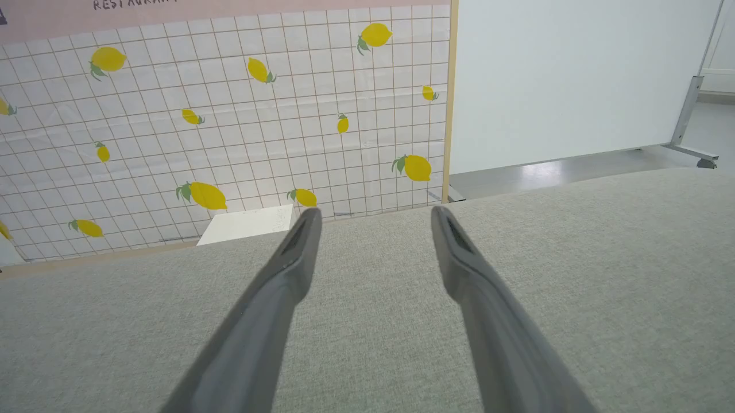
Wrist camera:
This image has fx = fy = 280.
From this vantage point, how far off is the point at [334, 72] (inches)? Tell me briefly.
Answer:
Around 26.8 in.
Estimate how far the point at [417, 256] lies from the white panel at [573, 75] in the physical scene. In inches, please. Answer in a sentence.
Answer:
My estimate is 45.2 in.
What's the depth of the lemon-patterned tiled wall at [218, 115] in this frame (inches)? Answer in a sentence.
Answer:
It's roughly 26.7 in from the lens.
